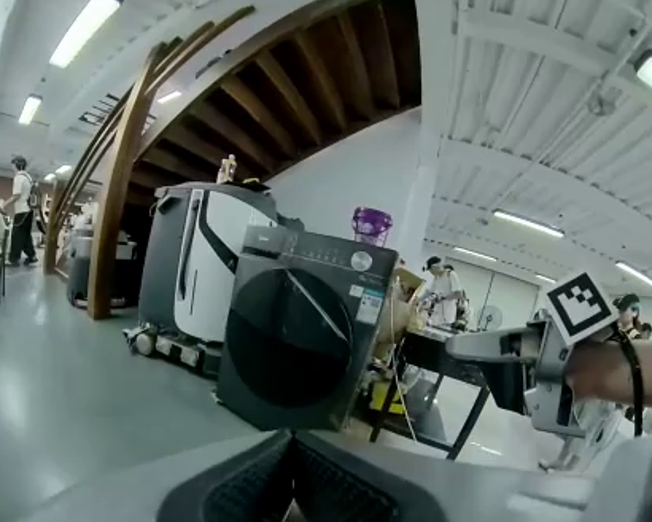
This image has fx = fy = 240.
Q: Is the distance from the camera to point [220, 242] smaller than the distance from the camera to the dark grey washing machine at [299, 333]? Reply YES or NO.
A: NO
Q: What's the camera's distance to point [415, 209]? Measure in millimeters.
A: 2629 mm
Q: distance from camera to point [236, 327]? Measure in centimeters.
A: 88.1 cm
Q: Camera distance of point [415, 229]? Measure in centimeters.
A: 274.5 cm
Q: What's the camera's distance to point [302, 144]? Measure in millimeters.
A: 2416 mm
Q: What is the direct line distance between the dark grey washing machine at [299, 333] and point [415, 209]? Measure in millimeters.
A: 2272 mm
